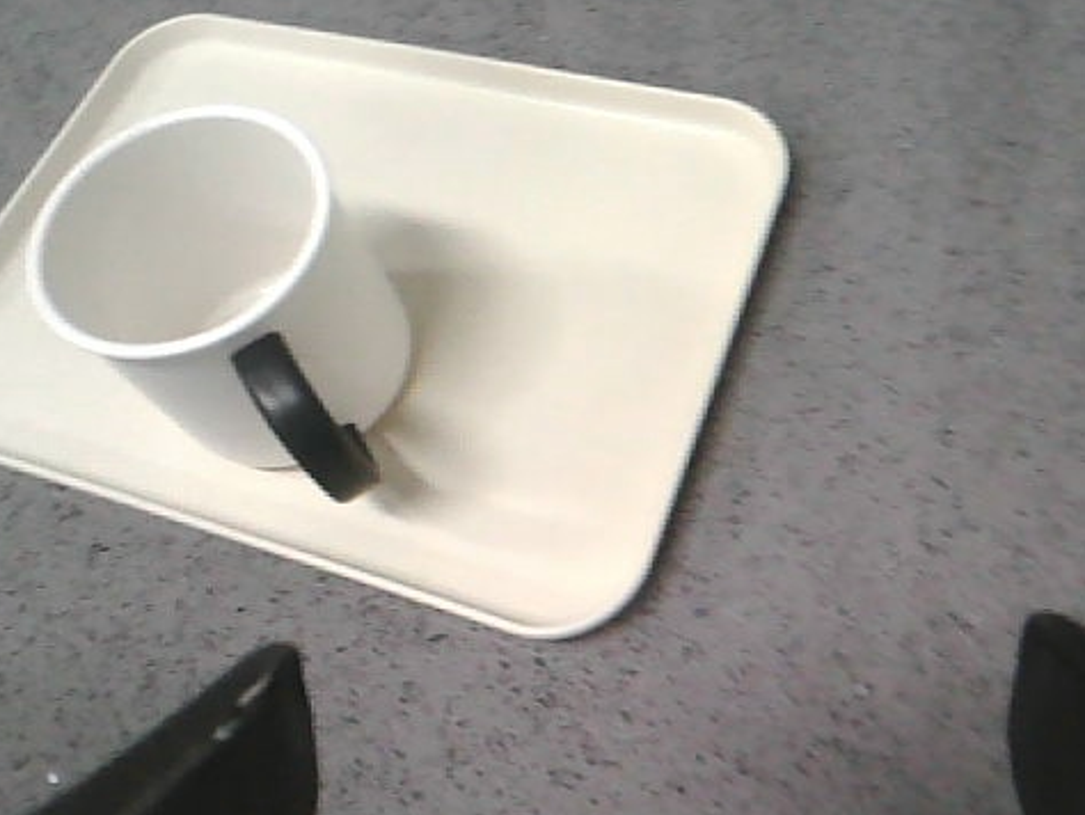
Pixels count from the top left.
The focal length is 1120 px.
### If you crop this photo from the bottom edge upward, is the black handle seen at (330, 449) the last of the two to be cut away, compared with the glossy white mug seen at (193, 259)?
No.

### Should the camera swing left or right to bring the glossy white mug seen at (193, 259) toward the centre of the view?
Left.

